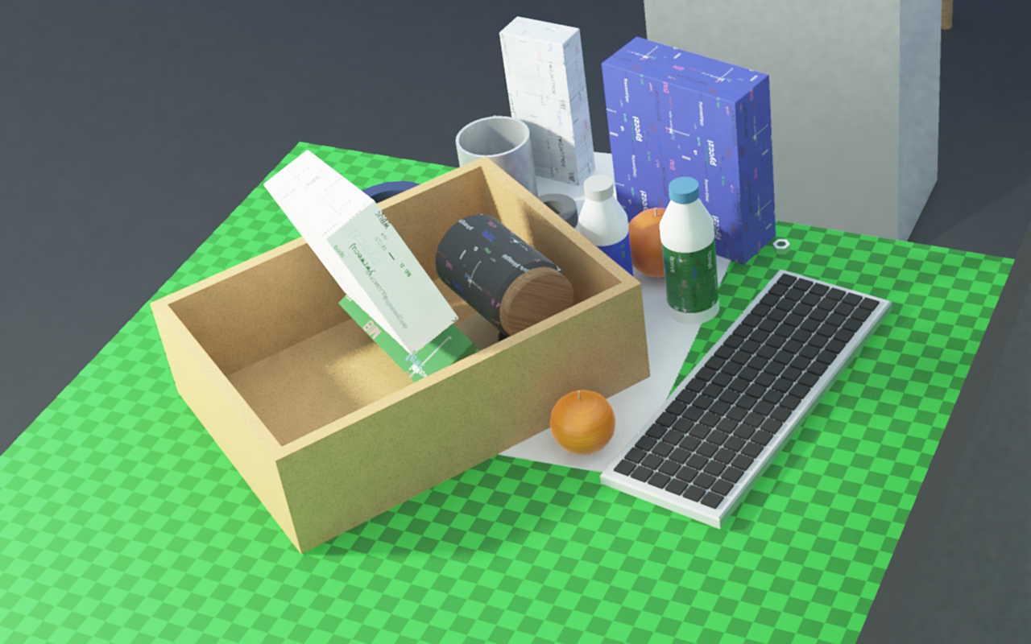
**Question:** Give the depth of the bottle @ 689,255 relative to the camera. (Unit: meters)
**Answer:** Roughly 1.83 meters.

**Question:** I want to know how far the box @ 362,251 is from the camera. (Unit: meters)
**Answer:** Roughly 1.64 meters.

**Question:** For the log: distance between the jar @ 501,274 and the box @ 362,251, in meters?
**Answer:** Roughly 0.18 meters.

**Question:** From the camera, how far is point 609,258, in meters?
**Answer:** Roughly 1.79 meters.

**Question:** whats closer to the camera point 618,166 or point 478,427
**Answer:** Point 478,427.

**Question:** I need the actual distance from the bottle @ 689,255 to point 342,338, not the on-screen one. (Unit: meters)
**Answer:** Roughly 0.39 meters.

**Question:** From the camera's point of view, which is nearer: point 908,67 or the jar @ 501,274?
**Answer:** The jar @ 501,274.

